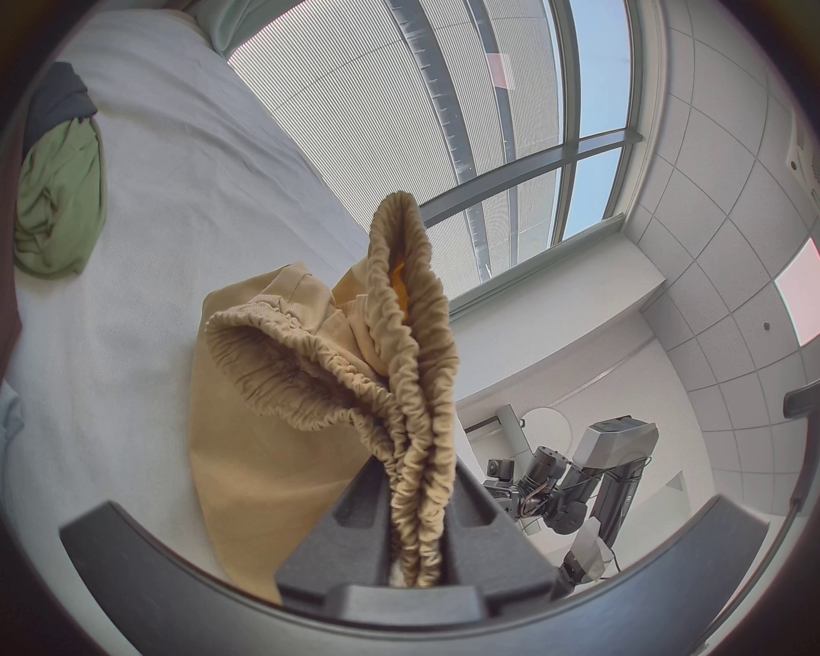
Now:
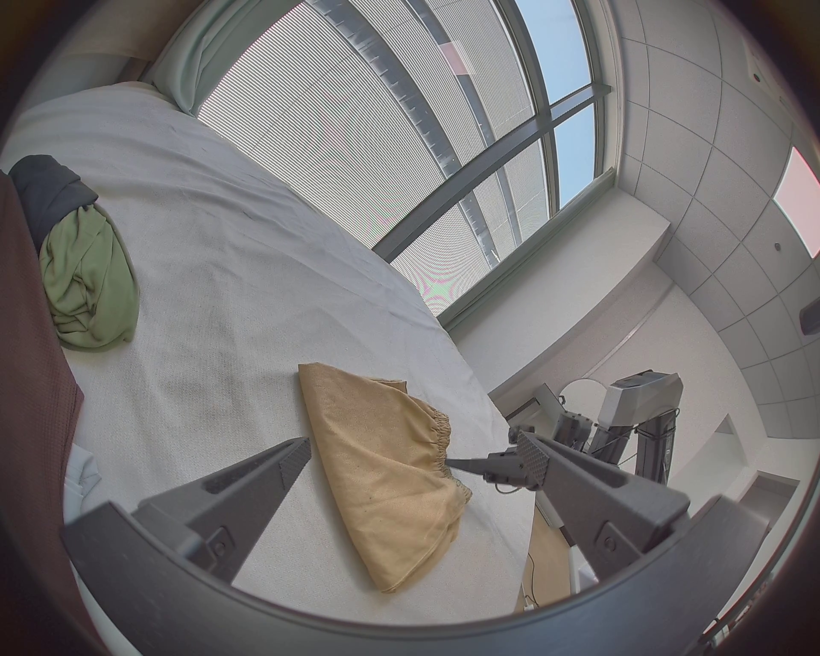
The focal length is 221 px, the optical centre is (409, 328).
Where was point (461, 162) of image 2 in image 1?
[478, 172]
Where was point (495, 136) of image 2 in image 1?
[516, 155]
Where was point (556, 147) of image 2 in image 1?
[574, 180]
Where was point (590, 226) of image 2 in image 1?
[586, 264]
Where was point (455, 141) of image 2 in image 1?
[477, 150]
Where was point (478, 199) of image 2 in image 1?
[484, 212]
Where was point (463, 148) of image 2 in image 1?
[482, 159]
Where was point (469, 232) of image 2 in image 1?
[468, 241]
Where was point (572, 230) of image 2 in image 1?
[568, 264]
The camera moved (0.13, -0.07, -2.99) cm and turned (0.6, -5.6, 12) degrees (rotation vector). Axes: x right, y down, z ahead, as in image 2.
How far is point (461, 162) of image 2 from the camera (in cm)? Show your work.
In image 1: (478, 172)
Lens distortion: too large to triangulate
Estimated depth ≈ 124.4 cm
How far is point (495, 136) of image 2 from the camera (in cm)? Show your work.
In image 1: (516, 155)
Lens distortion: too large to triangulate
Estimated depth ≈ 116.0 cm
